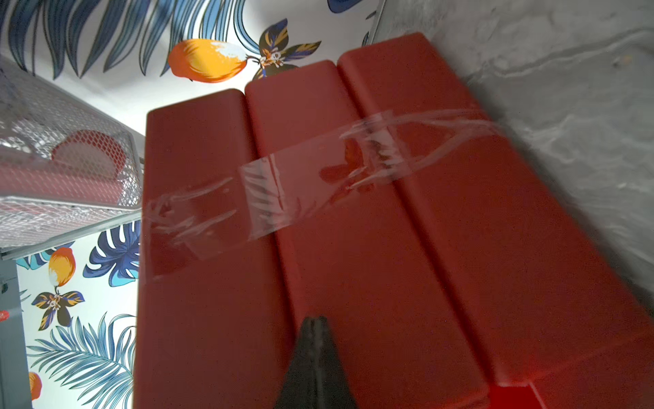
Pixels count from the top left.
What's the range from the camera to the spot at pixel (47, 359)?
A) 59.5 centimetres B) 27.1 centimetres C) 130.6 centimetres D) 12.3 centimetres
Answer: A) 59.5 centimetres
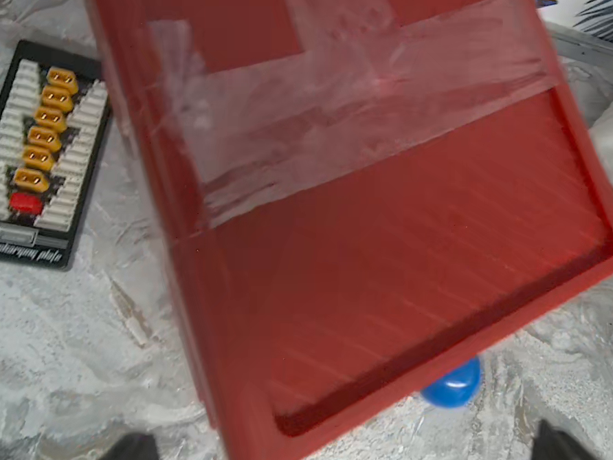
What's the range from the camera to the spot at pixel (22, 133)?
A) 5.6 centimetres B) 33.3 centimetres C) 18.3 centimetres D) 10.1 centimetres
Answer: B) 33.3 centimetres
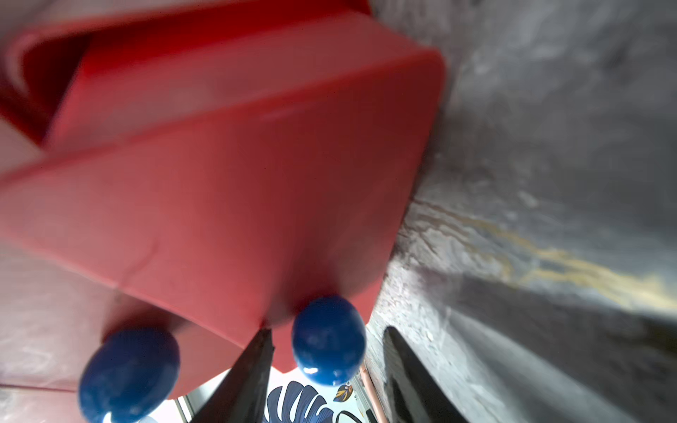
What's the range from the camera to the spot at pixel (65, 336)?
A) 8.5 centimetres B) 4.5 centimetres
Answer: A) 8.5 centimetres
